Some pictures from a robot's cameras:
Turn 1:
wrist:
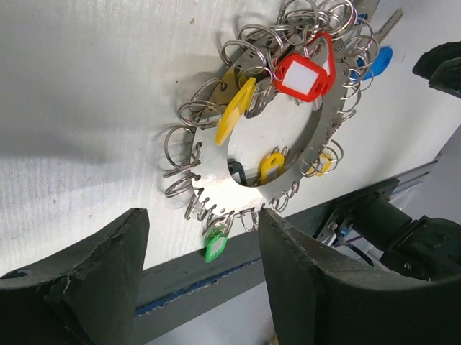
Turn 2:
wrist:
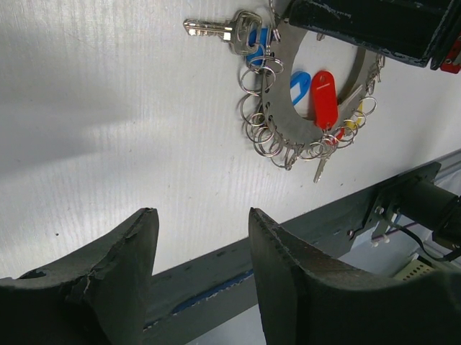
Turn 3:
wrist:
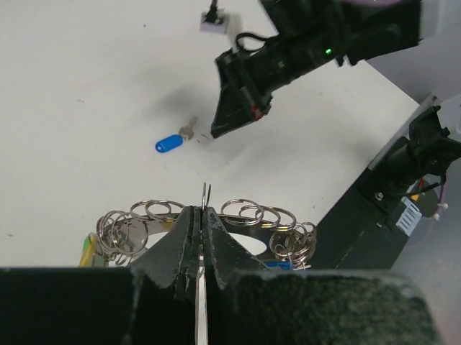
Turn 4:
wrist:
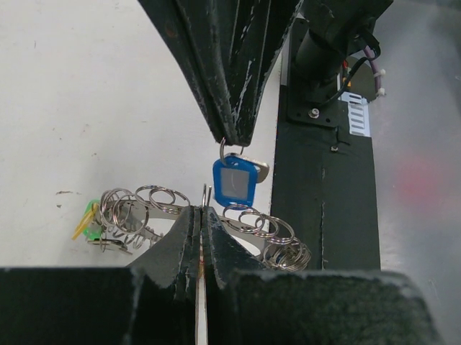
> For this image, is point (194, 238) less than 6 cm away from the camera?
no
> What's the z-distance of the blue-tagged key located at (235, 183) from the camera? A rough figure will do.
16 cm
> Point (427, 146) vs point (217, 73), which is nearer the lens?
point (217, 73)
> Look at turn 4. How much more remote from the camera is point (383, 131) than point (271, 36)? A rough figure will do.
31 cm
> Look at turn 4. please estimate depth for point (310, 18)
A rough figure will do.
37 cm
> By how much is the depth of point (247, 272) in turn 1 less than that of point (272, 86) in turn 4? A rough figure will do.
7 cm
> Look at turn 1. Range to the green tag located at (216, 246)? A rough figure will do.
27 cm
